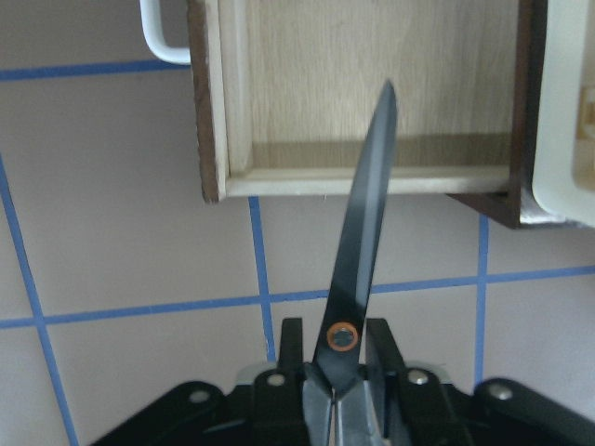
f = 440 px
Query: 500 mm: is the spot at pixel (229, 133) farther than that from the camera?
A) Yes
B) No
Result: B
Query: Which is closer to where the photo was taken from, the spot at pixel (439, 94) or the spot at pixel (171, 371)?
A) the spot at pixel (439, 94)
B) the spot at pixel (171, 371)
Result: A
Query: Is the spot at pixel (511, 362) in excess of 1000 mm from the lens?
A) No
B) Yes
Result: A
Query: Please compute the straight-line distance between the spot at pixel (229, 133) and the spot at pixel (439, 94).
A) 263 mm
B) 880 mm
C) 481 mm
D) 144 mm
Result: D
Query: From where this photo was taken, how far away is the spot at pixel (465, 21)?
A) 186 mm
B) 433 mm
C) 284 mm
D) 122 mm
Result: C
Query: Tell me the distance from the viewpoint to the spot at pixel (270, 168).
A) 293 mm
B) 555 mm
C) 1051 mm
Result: A
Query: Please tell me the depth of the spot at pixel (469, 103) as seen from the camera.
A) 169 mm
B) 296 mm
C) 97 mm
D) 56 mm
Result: B
